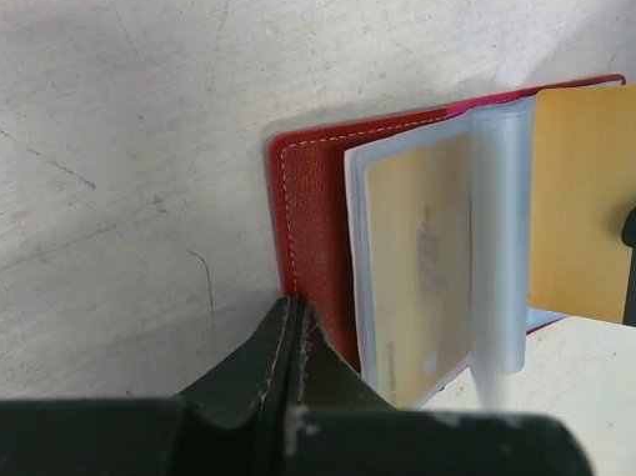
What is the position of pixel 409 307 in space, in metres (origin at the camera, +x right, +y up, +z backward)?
(0.031, -0.024, -0.166)

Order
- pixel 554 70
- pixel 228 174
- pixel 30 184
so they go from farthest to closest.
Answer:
pixel 554 70, pixel 228 174, pixel 30 184

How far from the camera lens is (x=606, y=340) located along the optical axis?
255 mm

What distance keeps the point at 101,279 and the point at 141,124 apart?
40mm

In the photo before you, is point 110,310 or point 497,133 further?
point 497,133

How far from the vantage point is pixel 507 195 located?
0.563ft

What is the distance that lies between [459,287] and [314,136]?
80 mm

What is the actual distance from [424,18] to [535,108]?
5.4 cm

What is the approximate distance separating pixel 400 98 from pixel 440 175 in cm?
2.8

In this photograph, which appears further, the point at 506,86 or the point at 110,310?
the point at 506,86

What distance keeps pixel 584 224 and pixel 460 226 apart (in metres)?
0.044

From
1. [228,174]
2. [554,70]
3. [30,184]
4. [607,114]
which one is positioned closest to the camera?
[30,184]

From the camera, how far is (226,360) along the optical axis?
0.096m

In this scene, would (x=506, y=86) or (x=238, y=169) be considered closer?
(x=238, y=169)

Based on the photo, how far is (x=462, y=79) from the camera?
16.3cm

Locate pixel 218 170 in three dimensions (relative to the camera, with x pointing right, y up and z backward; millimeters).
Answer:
(-26, 18, -130)

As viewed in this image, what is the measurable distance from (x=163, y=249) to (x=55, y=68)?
0.048 m

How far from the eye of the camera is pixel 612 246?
0.170 m

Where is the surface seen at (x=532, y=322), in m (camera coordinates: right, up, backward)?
(0.093, -0.037, -0.212)

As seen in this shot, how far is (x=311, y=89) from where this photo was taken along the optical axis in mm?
138

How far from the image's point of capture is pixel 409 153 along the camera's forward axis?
0.150m

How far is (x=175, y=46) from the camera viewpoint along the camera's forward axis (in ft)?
0.387

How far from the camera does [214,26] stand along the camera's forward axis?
0.397ft
